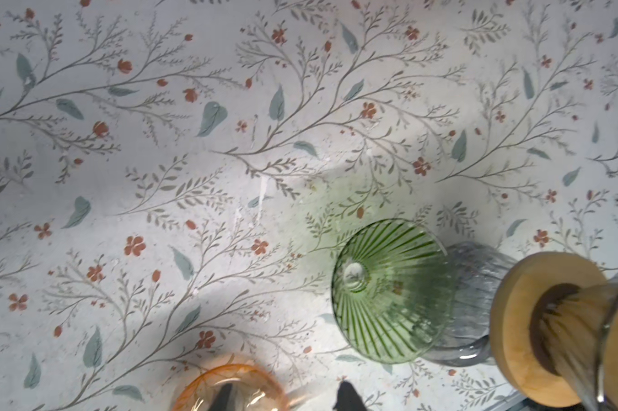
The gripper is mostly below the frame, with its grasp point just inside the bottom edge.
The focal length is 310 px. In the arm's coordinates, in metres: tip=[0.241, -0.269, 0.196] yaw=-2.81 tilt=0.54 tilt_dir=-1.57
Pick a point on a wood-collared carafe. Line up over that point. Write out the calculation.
Wood-collared carafe: at (549, 326)
Where the gripper would land: (241, 296)
Gap right in the image ≈ 0.188 m
Gap up in the image ≈ -0.006 m
Image right, in the arm's axes = (cos(yaw), sin(yaw)) = (cos(-2.81), sin(-2.81)) = (-0.946, -0.326)
Image up, in the arm's axes = (-sin(yaw), cos(yaw)) = (0.326, -0.946)
Move = gap right × image right + gap up × image up = 0.188 × (-0.946, -0.326) + (-0.006) × (0.326, -0.946) = (-0.180, -0.056) m
Target = tip + move = (0.241, -0.269) + (-0.180, -0.056) = (0.061, -0.325) m
Distance to move = √((-0.180)² + (-0.056)²) = 0.189 m
Lined up before the move (within 0.02 m)? 0.189 ≥ 0.02, so no
